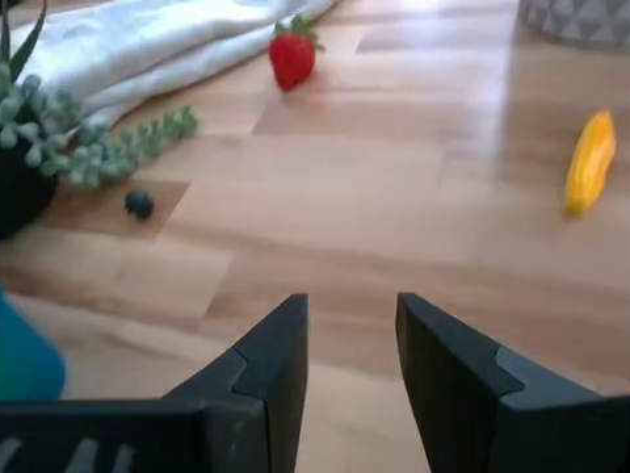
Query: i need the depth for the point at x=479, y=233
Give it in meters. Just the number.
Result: 0.184
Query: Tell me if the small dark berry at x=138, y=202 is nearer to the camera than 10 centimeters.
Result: no
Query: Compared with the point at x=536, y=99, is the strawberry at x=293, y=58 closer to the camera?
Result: no
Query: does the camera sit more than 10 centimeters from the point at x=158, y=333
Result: yes
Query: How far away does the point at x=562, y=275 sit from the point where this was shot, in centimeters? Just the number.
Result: 16.3
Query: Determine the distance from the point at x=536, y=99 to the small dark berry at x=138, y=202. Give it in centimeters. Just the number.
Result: 22.5
